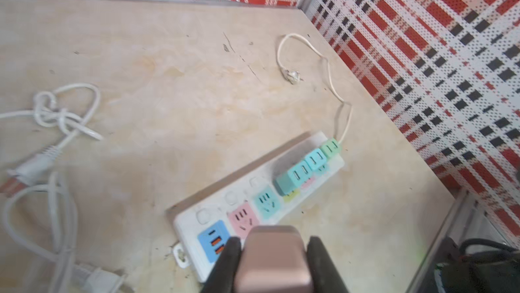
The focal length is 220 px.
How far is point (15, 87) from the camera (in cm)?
29.4
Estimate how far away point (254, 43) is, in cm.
56.6
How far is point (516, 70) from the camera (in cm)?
49.0
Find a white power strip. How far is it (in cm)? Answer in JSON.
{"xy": [247, 204], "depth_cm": 30.8}
